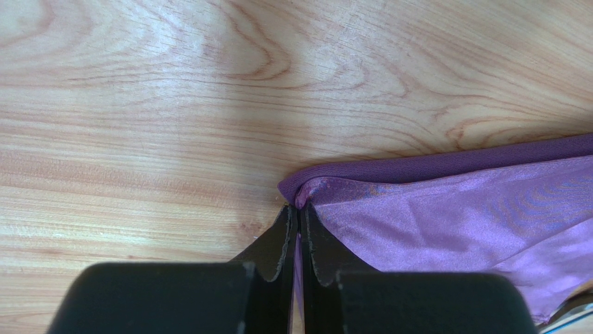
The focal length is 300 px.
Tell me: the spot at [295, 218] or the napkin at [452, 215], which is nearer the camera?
The spot at [295, 218]
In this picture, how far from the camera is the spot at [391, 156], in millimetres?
Around 139 millimetres
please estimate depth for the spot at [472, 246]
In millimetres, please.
Around 194 millimetres
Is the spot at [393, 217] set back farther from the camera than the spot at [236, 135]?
Yes
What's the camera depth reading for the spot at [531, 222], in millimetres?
Around 183 millimetres
